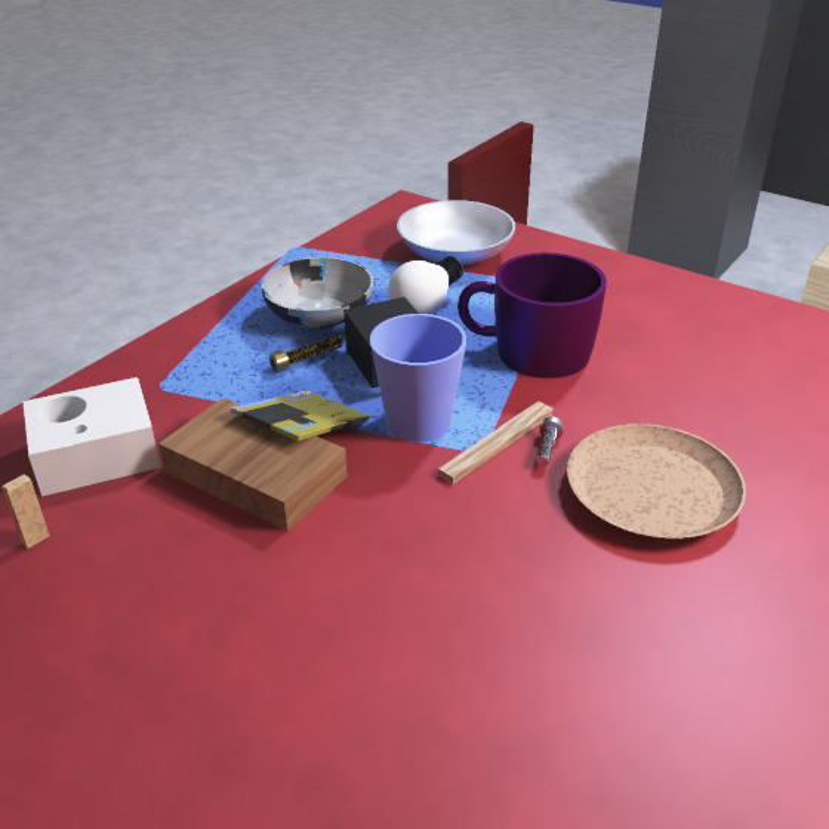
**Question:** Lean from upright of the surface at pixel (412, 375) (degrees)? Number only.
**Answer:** 8

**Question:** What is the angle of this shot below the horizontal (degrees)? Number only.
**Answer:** 37

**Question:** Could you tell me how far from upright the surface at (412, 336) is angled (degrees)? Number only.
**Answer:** 8

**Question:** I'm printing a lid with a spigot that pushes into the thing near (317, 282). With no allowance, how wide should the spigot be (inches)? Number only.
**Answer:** 4.0

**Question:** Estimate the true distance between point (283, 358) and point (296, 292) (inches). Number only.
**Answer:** 5.0

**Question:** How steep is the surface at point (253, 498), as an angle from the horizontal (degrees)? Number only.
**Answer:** 89

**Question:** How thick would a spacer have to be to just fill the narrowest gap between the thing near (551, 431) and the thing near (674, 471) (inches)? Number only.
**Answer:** 0.6

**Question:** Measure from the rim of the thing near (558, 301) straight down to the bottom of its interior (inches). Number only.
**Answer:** 2.9

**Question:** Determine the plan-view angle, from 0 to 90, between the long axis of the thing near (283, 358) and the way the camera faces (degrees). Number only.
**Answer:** 57

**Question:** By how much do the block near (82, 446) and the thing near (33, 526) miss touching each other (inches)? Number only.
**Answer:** 1.6

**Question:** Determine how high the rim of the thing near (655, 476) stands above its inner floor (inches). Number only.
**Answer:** 0.4

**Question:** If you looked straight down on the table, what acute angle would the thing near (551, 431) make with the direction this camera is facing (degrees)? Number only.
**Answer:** 16

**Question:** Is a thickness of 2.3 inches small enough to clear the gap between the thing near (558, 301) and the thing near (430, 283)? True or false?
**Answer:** False.

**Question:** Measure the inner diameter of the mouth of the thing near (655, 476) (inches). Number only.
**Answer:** 5.0

